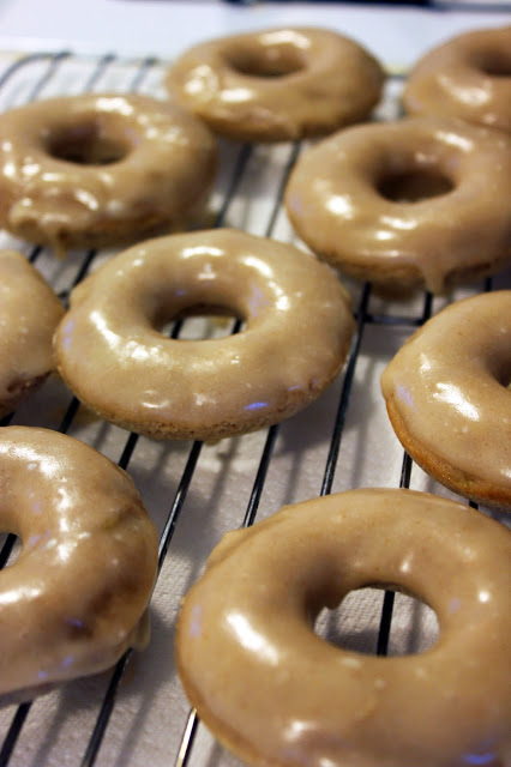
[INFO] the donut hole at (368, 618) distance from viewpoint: 294 millimeters
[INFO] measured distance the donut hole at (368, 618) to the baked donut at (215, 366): 71 millimeters
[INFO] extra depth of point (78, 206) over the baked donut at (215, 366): 57 millimeters
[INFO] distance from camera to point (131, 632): 280 millimeters
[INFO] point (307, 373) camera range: 319 millimeters
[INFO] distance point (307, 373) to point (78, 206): 96 millimeters
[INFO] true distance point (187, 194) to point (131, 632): 152 millimeters
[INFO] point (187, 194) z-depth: 384 millimeters
